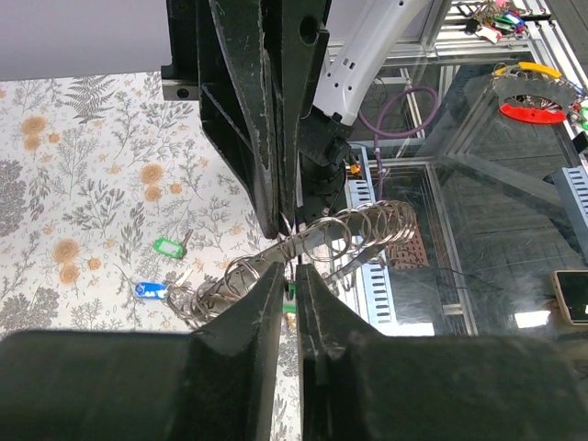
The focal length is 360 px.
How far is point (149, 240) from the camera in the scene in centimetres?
56.7

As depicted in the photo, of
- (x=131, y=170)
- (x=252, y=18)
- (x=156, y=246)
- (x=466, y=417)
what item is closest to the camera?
(x=466, y=417)

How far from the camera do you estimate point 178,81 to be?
176 millimetres

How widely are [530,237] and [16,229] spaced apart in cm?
83.0

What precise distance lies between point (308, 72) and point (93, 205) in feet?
1.87

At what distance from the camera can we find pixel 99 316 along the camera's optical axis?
0.52m

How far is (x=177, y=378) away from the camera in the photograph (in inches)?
1.23

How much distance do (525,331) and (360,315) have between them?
0.24 metres

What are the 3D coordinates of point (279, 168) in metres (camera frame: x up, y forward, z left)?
(0.023, 0.142, 0.006)

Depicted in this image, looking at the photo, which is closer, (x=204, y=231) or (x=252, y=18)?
(x=252, y=18)

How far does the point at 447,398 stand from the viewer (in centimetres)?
3.0

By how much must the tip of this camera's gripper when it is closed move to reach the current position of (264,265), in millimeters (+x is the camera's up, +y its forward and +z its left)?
(1, 8, 10)

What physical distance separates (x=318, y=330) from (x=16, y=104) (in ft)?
2.82

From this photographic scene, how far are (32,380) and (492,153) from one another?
2.361 feet

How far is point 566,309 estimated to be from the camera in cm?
50.9

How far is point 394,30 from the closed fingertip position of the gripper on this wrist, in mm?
395

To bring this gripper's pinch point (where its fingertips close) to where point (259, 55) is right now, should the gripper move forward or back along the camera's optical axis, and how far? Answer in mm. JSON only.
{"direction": "back", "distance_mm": 18}

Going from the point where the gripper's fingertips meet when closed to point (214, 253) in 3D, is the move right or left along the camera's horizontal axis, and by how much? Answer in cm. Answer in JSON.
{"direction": "left", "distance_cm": 12.3}

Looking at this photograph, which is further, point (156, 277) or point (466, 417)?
point (156, 277)

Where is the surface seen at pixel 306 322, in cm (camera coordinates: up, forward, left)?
(-2.3, 8.5, -0.2)

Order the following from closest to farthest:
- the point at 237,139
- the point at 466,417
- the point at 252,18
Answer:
the point at 466,417 < the point at 252,18 < the point at 237,139

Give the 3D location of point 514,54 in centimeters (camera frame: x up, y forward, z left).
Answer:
(35.6, 73.4, -45.4)

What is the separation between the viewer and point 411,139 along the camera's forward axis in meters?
0.64

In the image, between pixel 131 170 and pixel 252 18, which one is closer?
pixel 252 18

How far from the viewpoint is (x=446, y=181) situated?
1.994 ft

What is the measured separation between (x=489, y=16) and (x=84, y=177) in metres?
0.88

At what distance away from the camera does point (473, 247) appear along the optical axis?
0.56 m
